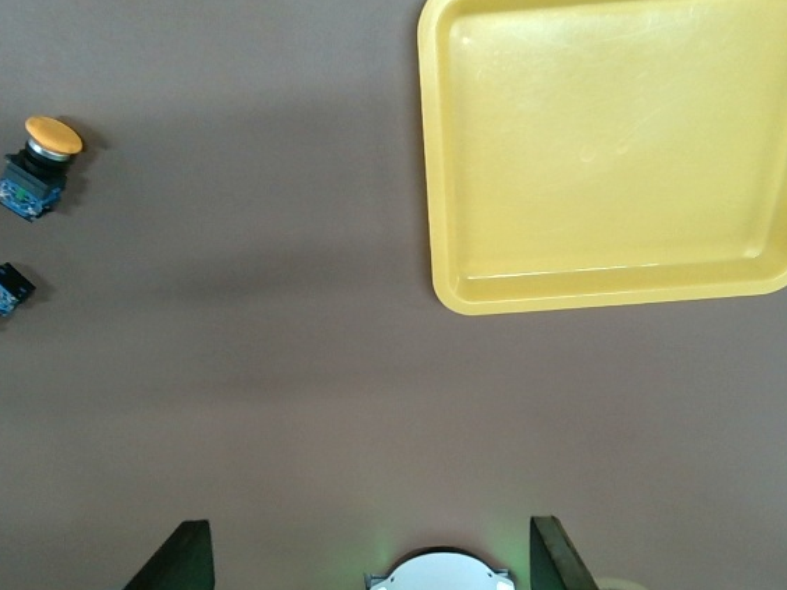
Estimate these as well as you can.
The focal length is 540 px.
The estimated depth of the yellow tray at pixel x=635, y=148 from the camera is 451 millimeters.
The estimated depth of the yellow-capped button at pixel x=49, y=133 from the camera is 414 millimeters.
Before approaching the yellow-capped button at pixel x=49, y=133, the arm must first move 264 millimeters left and 183 millimeters up.
Aligning the claw with the yellow tray in the end effector's frame takes 205 millimeters right and 179 millimeters up.
